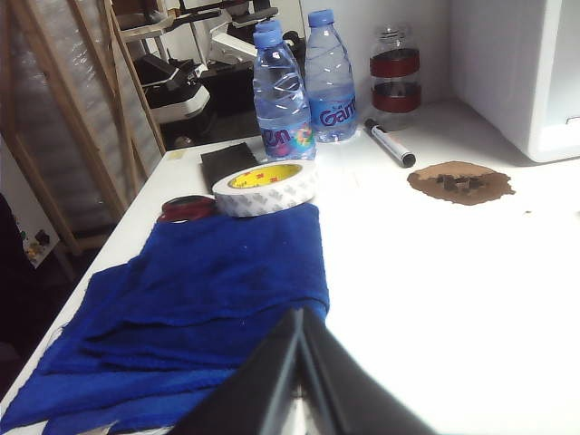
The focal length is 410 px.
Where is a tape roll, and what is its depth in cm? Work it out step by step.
Pixel: (268, 188)
Endpoints: (217, 201), (315, 176)
Apparent span = √((315 − 217)² + (201 − 176)²) = 101 px
Real span ≈ 10.9 cm
Distance = focal length × real span ÷ apparent span = 410 × 10.9 ÷ 101 = 44.2 cm
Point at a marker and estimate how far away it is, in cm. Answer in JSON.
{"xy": [405, 158], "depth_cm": 48.7}
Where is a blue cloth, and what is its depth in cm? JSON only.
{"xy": [166, 319], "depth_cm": 33.2}
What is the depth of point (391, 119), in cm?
59.5
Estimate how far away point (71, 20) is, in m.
1.736
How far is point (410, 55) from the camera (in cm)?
56.7
